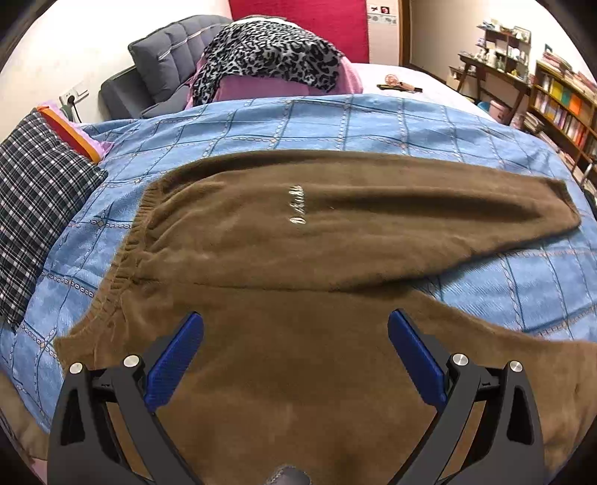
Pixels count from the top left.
Looking through the camera, the point at (432,332) is about 18.1 cm away.
The distance from the camera to the point at (353,266) is 22.7 cm.
Measured in 3D, the distance from the point at (115,353) to the point at (432,182) is 47.8 cm.
Of the point at (475,332) and the point at (166,125), the one with the larger depth is the point at (166,125).
The camera sees the point at (432,182) at a depth of 30.4 cm.
The point at (115,353) lies at roughly 17.1 cm from the camera.
Taking depth into account, the point at (292,415) and the point at (166,125) are 68.6 cm apart.
